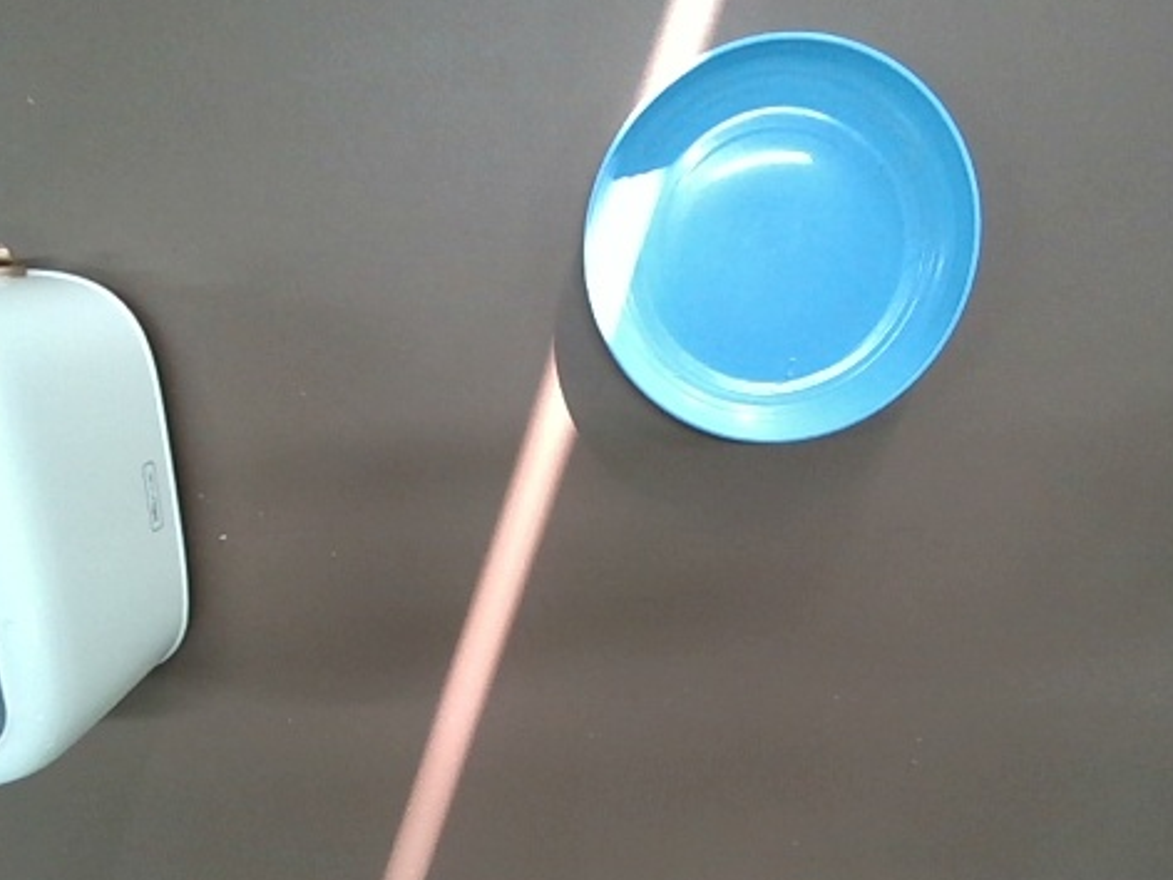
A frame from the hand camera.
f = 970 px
**Planning a pinch grasp on the blue plate at column 784, row 229: how wide is it?**
Around 198 mm

**how far away is the blue plate at column 784, row 229 from the camera in this shot**
Around 498 mm

